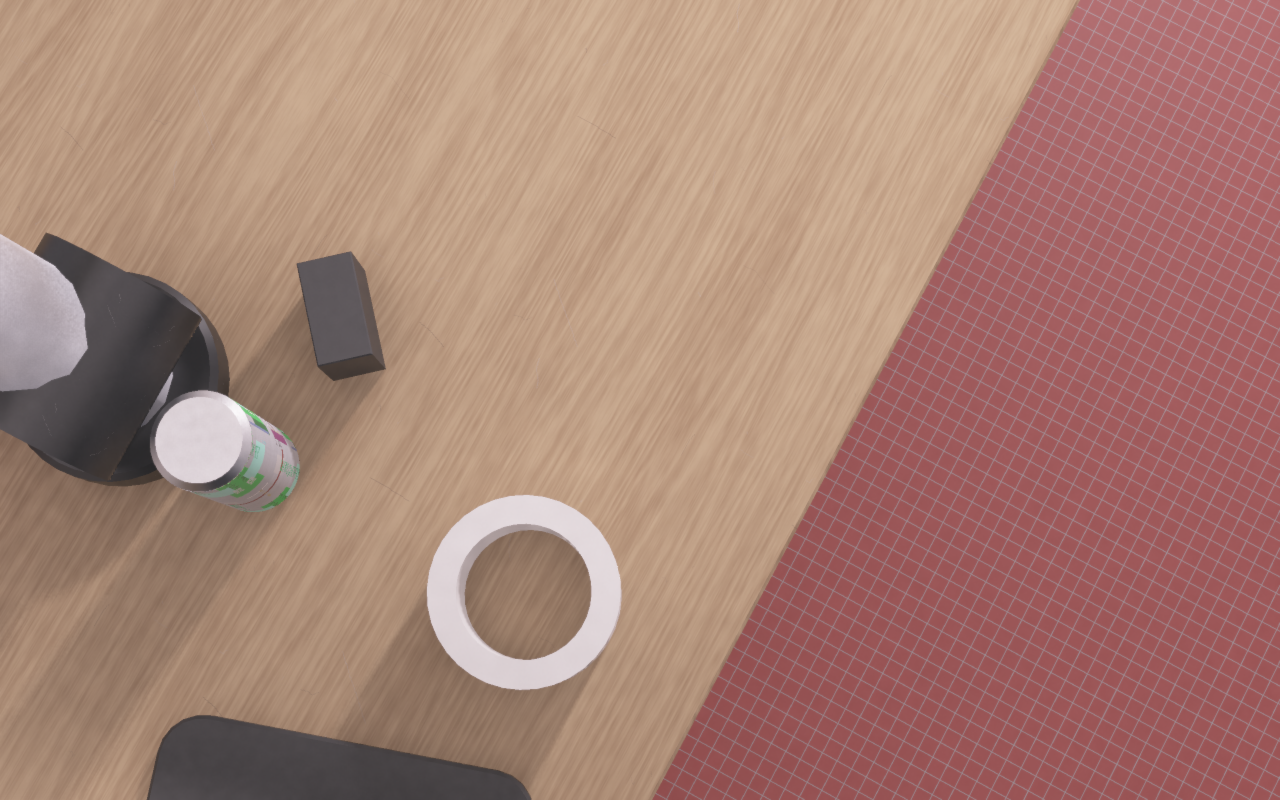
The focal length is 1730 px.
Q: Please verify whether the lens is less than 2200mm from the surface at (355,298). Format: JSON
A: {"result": true}
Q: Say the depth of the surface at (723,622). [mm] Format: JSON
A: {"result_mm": 1011}
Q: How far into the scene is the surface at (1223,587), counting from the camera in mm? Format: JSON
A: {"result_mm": 1677}
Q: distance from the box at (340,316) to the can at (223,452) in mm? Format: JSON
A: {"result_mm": 128}
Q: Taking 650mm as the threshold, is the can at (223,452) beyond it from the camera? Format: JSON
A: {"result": true}
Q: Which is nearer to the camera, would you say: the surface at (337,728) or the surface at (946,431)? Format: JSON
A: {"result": "surface at (337,728)"}
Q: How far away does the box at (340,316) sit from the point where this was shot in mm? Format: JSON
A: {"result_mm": 985}
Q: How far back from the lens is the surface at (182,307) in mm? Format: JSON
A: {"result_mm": 926}
